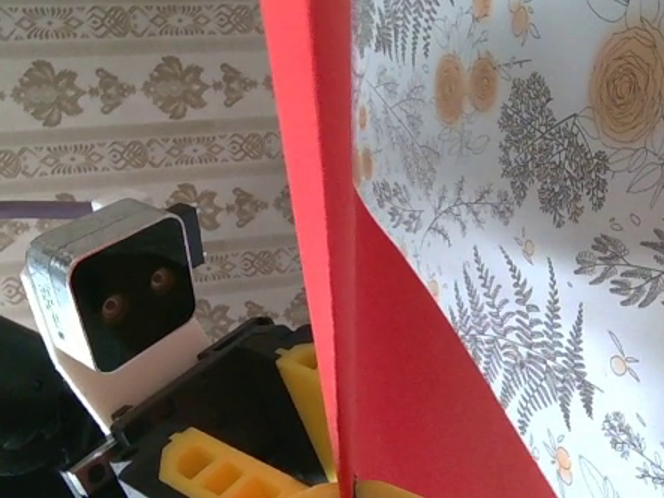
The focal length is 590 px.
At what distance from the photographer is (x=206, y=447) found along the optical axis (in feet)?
0.55

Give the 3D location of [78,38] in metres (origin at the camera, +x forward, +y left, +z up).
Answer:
(0.653, 0.275, 0.228)

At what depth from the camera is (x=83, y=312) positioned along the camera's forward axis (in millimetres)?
170

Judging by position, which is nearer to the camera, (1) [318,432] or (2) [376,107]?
(1) [318,432]

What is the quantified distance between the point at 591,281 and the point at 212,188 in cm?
54.2

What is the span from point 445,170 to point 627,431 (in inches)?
7.49

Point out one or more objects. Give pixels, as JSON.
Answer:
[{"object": "paper", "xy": [385, 333]}]

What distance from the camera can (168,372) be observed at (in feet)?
0.69

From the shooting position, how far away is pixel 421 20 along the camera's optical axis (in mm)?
372

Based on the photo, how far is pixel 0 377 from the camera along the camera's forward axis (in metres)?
0.22

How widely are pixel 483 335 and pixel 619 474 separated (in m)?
0.12

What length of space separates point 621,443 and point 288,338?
13.9 centimetres

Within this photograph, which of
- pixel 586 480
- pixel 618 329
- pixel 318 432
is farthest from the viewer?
pixel 586 480

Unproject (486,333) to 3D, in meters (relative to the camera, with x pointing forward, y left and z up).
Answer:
(0.331, -0.088, -0.049)

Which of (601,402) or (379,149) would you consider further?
(379,149)

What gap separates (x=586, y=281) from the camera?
0.24 meters

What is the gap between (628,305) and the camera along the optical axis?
0.705 ft

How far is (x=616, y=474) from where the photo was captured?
229mm
